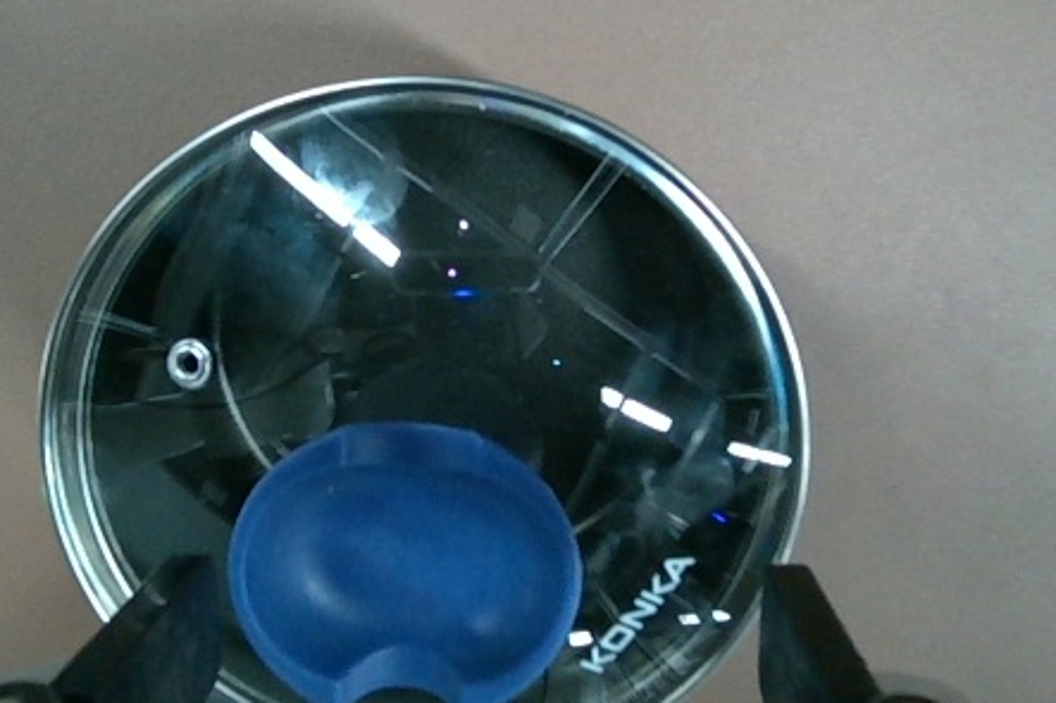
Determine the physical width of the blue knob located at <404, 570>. The real-world width of the blue knob located at <404, 570> is close to 6 cm.
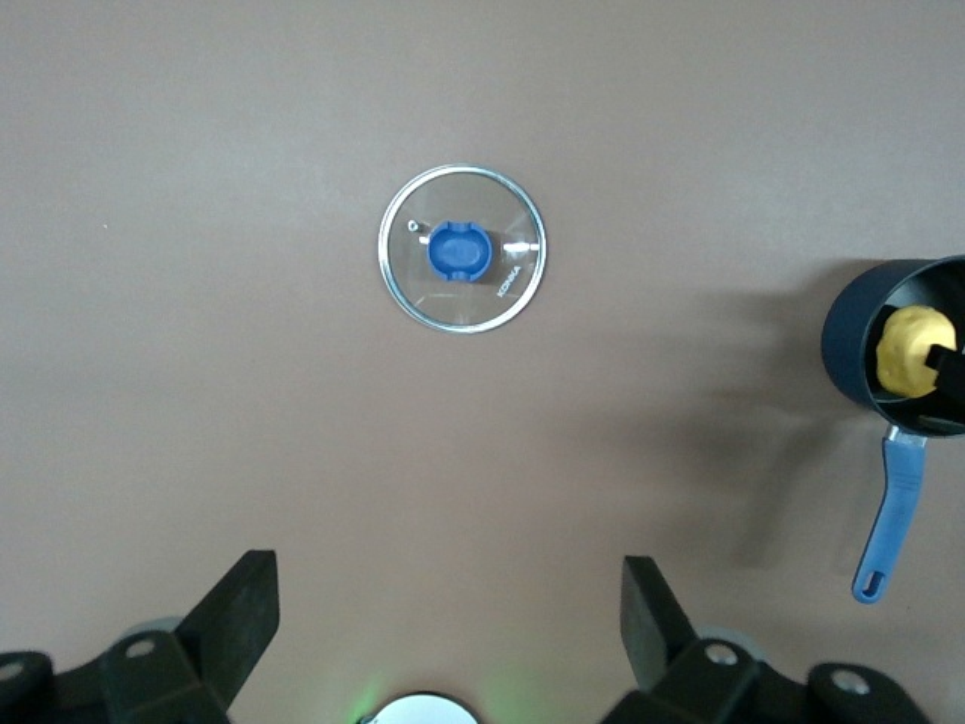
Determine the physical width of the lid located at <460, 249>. The real-world width of the lid located at <460, 249> is close to 17 cm.
